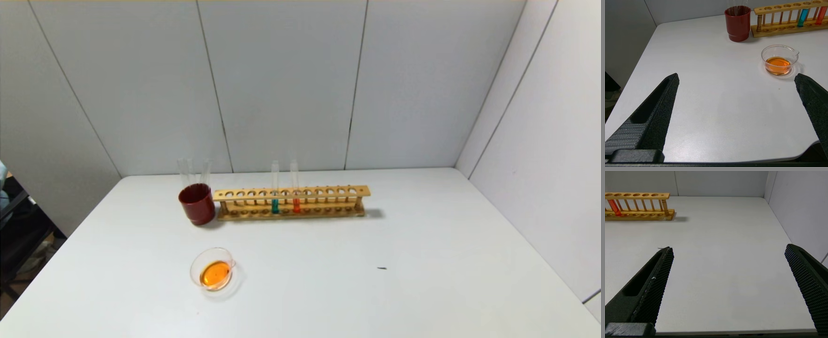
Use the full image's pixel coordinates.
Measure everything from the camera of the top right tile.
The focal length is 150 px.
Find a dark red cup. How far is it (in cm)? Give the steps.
Location: (738, 23)
Endpoints: (726, 23), (749, 23)
Apparent span = 749 - 726 = 23 px
Physical span: about 7.5 cm
Distance = focal length * physical span / apparent span = 150 * 7.5 / 23 = 48.9 cm
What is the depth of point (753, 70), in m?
0.398
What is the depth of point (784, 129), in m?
0.283
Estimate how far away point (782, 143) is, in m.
0.267
